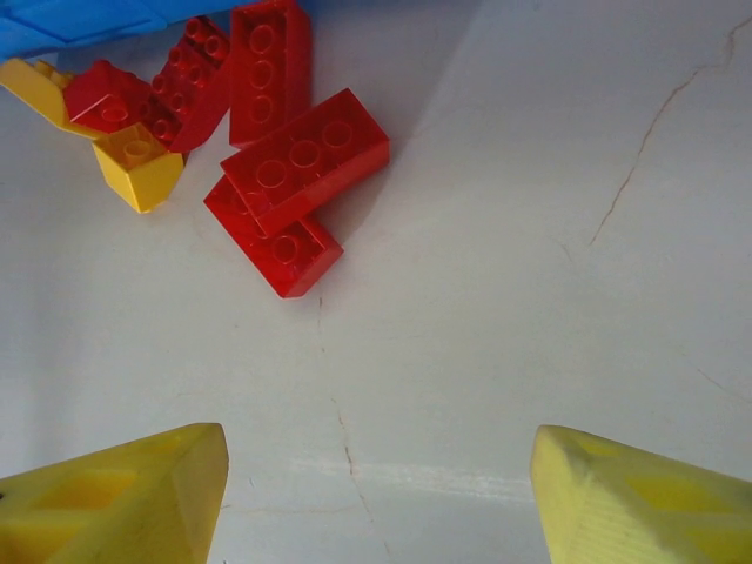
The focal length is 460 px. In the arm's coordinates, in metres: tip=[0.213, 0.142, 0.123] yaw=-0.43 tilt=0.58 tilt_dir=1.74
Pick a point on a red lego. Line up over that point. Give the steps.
Red lego: at (273, 41)
Where the gripper would land: (469, 361)
Offset right in the picture ≈ -0.085 m
Offset up in the picture ≈ 0.142 m
Picture right, in the arm's axes = (cos(yaw), sin(yaw)) = (cos(-0.43), sin(-0.43)) = (0.909, -0.417)
Picture up, in the arm's axes = (-sin(yaw), cos(yaw)) = (0.417, 0.909)
Move = offset right × picture right + offset up × picture up = -0.085 × (0.909, -0.417) + 0.142 × (0.417, 0.909) = (-0.018, 0.165) m
New position = tip + move = (0.213, 0.142) + (-0.018, 0.165) = (0.195, 0.307) m
Distance to move = √((-0.018)² + 0.165²) = 0.166 m
Lined up before the move (within 0.02 m)? 0.166 ≥ 0.02, so no
